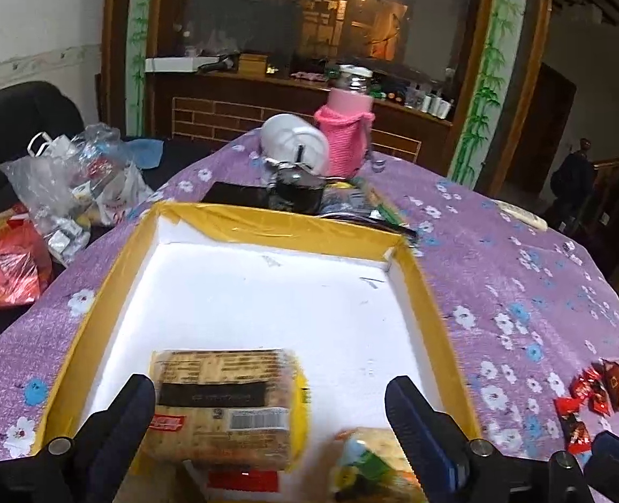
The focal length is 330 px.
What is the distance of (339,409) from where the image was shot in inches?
7.57

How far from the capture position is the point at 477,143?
1.26 meters

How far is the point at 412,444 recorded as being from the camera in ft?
0.27

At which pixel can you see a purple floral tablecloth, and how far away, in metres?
[516,293], 0.371 metres

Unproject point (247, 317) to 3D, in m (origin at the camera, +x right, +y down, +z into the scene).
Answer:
(-0.046, 0.049, 0.237)

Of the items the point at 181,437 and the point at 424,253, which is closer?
the point at 181,437

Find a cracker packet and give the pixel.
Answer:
[221, 406]

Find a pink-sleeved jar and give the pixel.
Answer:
[347, 133]

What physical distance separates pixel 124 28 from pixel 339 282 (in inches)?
61.19

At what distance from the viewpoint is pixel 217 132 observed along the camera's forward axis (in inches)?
47.60

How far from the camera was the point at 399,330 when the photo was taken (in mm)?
262

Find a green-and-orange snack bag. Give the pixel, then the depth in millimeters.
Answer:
(377, 481), 125 millimeters

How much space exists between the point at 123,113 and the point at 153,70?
15.85 inches

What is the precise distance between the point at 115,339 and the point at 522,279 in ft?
1.64

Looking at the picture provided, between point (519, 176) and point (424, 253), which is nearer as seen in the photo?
point (424, 253)

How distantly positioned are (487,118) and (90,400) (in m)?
1.53

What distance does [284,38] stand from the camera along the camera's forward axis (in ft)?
3.85

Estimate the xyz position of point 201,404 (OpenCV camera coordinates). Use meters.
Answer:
(-0.054, 0.076, 0.146)

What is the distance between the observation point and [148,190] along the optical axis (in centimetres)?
90.5

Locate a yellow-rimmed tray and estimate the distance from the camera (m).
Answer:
(104, 288), 0.177 m

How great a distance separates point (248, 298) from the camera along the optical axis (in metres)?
0.25
